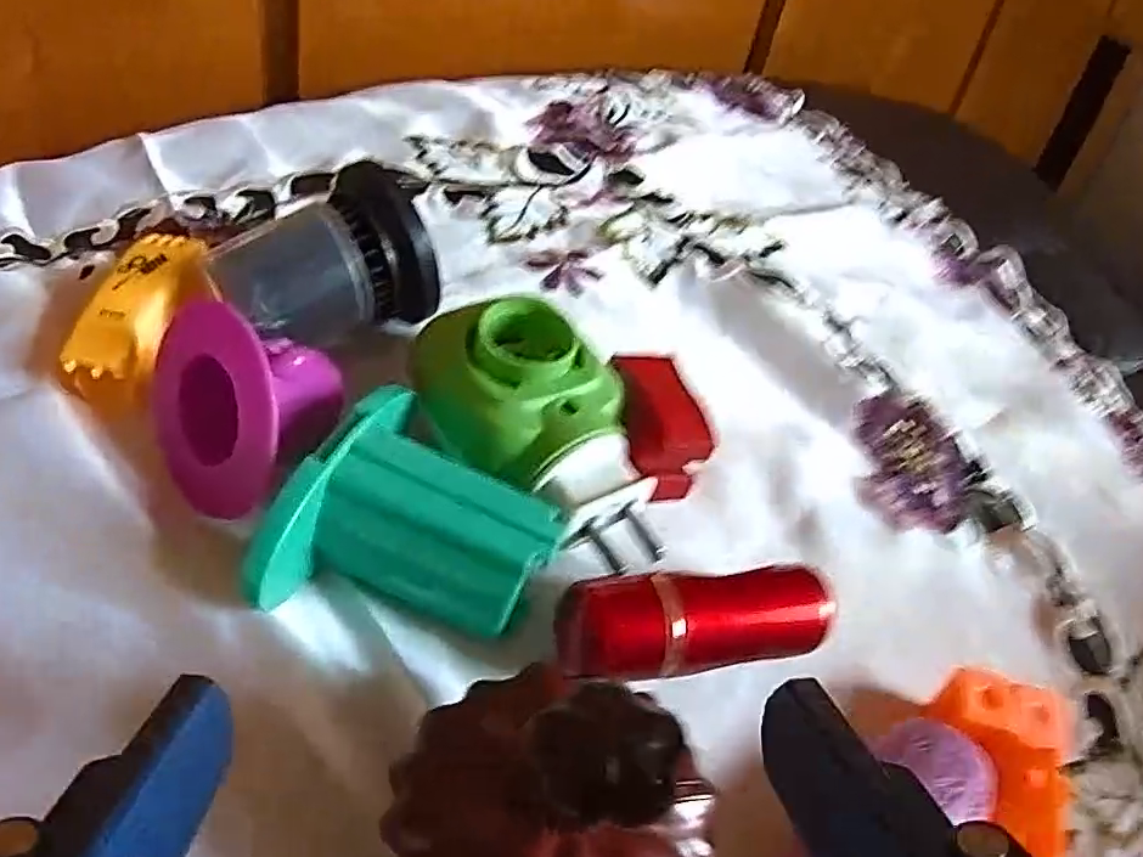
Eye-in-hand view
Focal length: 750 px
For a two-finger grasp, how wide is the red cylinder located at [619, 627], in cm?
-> 2.3 centimeters
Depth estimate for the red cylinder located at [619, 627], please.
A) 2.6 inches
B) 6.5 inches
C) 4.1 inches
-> B
